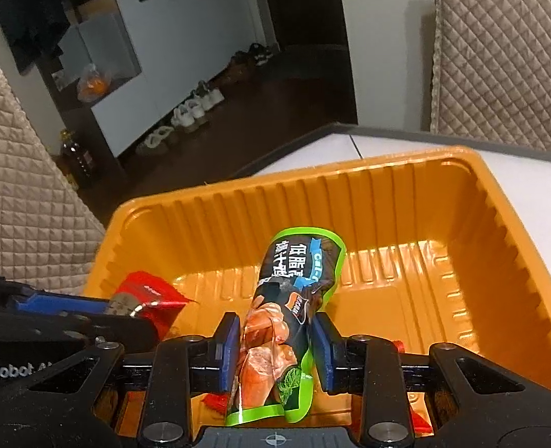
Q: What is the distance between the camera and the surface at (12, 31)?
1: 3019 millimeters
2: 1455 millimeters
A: 2
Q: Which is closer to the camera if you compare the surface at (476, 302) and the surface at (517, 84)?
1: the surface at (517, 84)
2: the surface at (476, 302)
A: 2
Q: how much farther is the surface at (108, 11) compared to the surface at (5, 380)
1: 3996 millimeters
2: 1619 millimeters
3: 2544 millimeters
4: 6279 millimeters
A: 2
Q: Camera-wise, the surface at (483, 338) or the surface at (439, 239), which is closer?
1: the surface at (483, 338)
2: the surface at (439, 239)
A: 1
